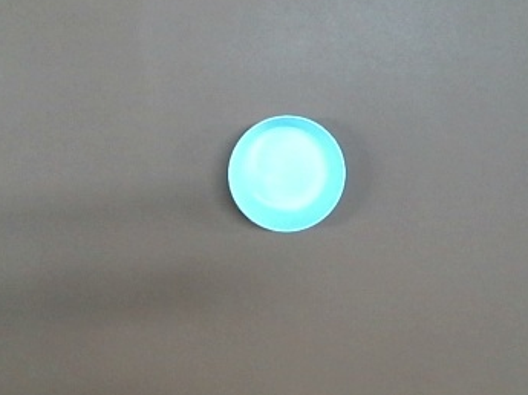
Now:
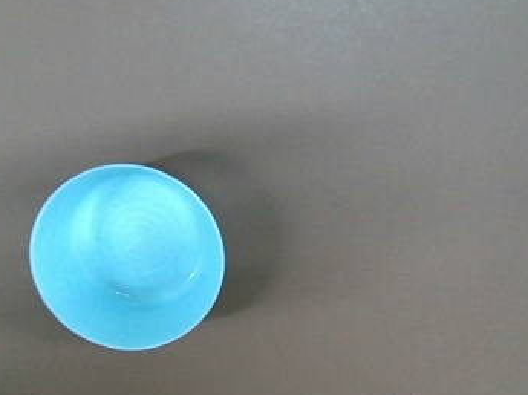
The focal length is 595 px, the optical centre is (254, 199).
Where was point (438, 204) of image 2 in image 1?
[473, 169]
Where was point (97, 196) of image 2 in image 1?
[264, 135]
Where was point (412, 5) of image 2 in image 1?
[474, 44]
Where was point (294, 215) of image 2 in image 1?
[383, 164]
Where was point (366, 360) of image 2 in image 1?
[414, 268]
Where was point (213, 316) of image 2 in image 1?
[320, 225]
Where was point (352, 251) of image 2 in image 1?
[416, 193]
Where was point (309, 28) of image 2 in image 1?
[410, 49]
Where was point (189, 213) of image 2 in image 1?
[321, 153]
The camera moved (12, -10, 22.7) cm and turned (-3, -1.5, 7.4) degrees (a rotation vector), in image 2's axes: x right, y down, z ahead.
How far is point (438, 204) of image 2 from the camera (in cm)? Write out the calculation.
Same point in image 1: (473, 169)
Lens distortion: small
Corrected for the turn = (473, 169) rotated by (3, 1.5, -7.4) degrees = (484, 108)
Disparity in y = 108 - 204 = -96 px
Pixels from centre = 108 - 199 = -91 px
Depth = (focal length * move down - pixels from centre * move ahead) / disparity = (595 * (-10) - (-91) * 22.7) / (-96) = (-5950 - (-2065.7)) / (-96) = -3884.3 / (-96) = 40.5 cm
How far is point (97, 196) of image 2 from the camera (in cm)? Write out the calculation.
Same point in image 1: (264, 135)
Lens distortion: small
Corrected for the turn = (264, 135) rotated by (3, 1.5, -7.4) degrees = (269, 102)
Disparity in x = 269 - 97 = 172 px
Pixels from centre = 269 - 254 = 15 px
Depth = (focal length * move right - pixels from centre * move ahead) / disparity = (595 * 12 - 15 * 22.7) / 172 = (7140 - 340.5) / 172 = 6799.5 / 172 = 39.5 cm
